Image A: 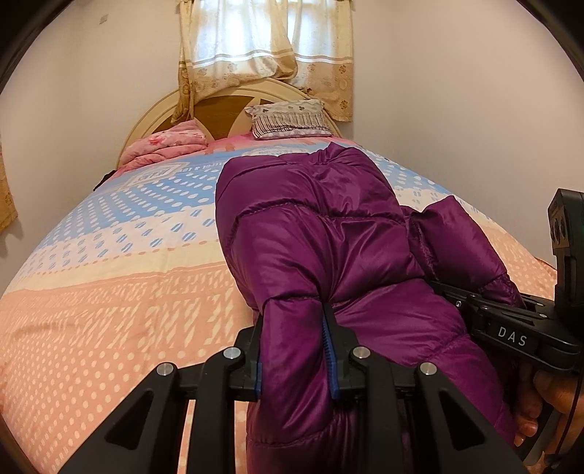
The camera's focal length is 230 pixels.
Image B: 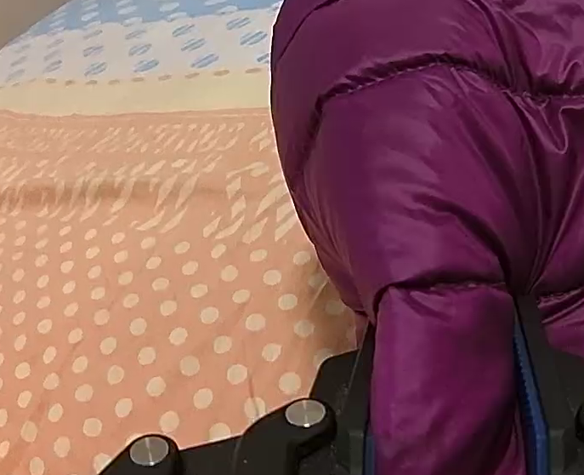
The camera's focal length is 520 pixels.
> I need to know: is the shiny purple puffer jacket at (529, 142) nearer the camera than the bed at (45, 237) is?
Yes
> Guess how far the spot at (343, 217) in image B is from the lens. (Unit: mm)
It's 113 millimetres away.
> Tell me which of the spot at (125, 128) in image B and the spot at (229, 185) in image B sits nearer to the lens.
The spot at (229, 185) in image B is nearer the lens.
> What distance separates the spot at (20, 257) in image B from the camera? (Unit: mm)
Close to 315 millimetres.
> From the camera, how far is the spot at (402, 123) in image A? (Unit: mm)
Around 1596 millimetres.
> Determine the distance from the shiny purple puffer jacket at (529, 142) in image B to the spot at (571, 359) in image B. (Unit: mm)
roughly 56 millimetres
